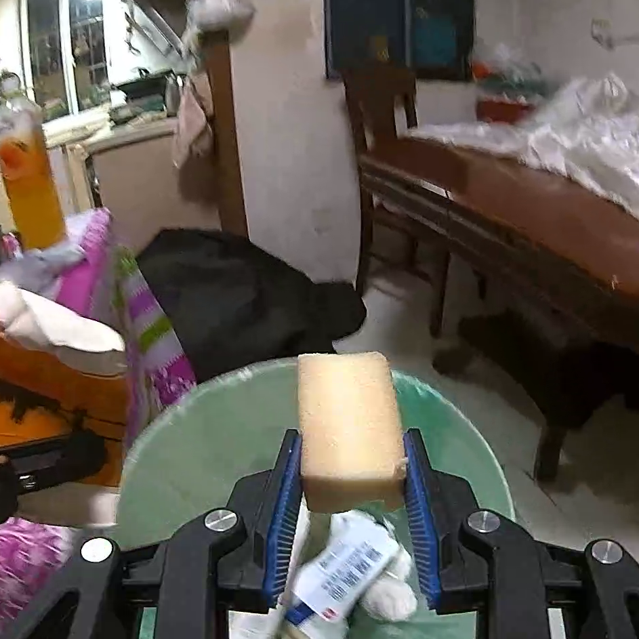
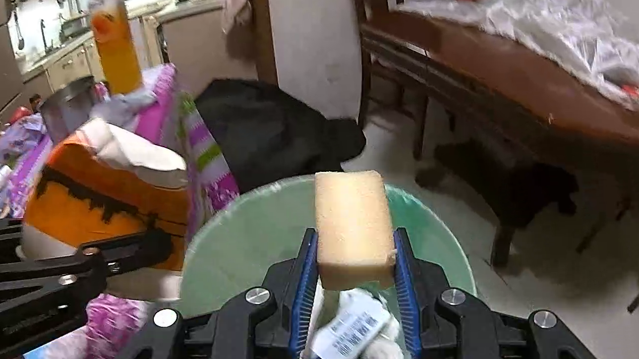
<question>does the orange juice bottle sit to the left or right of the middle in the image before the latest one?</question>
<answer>Left</answer>
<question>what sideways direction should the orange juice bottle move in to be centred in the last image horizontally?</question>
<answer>Right</answer>
